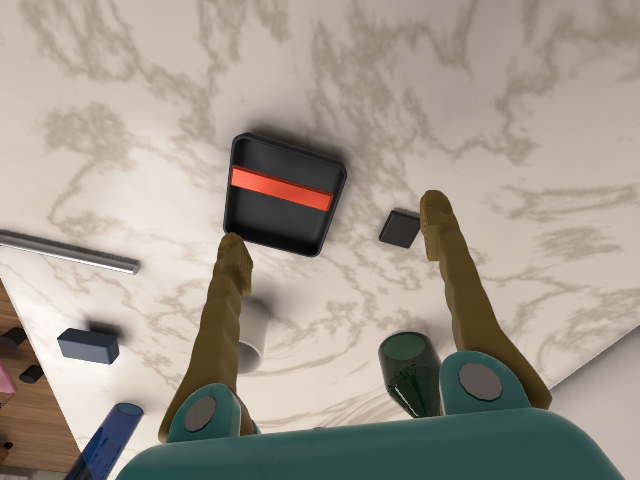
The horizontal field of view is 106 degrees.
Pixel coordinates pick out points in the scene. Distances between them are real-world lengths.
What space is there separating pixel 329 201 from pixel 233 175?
0.234 feet

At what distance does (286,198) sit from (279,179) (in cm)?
1.5

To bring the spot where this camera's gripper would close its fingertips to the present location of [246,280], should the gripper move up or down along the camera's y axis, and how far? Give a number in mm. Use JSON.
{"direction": "down", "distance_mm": 32}

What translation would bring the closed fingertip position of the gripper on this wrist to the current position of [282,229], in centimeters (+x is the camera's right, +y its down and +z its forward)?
(-4.5, -0.4, 6.9)

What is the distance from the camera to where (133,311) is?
0.31 m

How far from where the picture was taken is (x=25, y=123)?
0.664 feet

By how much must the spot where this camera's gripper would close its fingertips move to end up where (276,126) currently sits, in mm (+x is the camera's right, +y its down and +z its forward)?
(-44, -88, 25)

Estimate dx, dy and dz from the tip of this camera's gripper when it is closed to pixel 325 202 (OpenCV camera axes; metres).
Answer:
(-0.003, -0.022, 0.005)

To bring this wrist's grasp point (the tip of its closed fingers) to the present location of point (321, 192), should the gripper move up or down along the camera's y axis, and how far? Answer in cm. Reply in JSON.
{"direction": "up", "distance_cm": 2.9}

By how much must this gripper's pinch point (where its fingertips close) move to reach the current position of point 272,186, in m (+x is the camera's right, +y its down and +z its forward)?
(-0.042, -0.033, -0.001)

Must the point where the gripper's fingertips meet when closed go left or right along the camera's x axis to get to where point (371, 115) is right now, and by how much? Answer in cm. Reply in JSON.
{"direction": "right", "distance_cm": 3.5}

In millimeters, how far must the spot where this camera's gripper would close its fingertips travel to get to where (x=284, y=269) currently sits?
117

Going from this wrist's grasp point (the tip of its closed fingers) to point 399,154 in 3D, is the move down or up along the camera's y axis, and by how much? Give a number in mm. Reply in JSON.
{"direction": "up", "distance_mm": 69}

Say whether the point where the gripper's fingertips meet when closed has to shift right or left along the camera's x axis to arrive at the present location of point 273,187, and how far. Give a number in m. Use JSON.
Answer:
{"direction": "left", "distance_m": 0.041}

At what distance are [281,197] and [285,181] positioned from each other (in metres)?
0.01

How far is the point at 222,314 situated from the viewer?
111 millimetres

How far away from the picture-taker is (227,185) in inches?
8.08

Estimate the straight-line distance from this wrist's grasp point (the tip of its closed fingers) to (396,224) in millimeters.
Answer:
91

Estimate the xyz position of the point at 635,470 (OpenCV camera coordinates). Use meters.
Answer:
(0.384, 0.280, 0.295)

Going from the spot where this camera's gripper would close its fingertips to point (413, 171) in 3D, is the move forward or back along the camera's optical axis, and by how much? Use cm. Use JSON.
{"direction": "forward", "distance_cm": 4.3}
